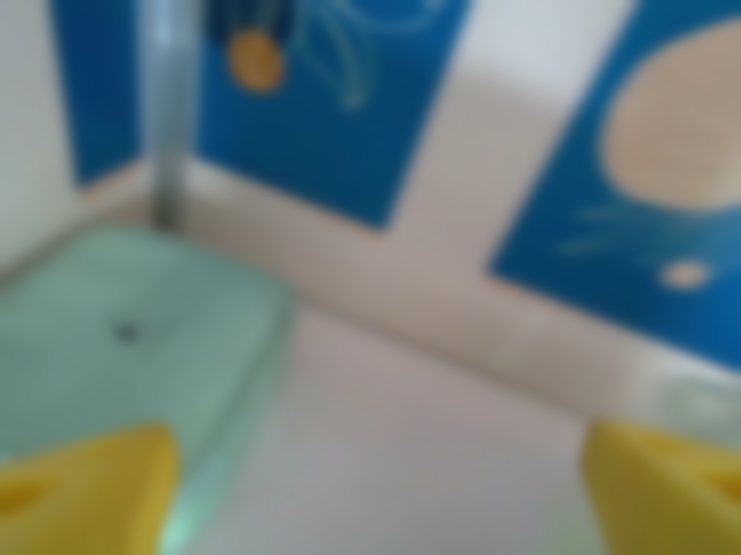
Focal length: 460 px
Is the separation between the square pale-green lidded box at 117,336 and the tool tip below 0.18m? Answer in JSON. {"answer": false}
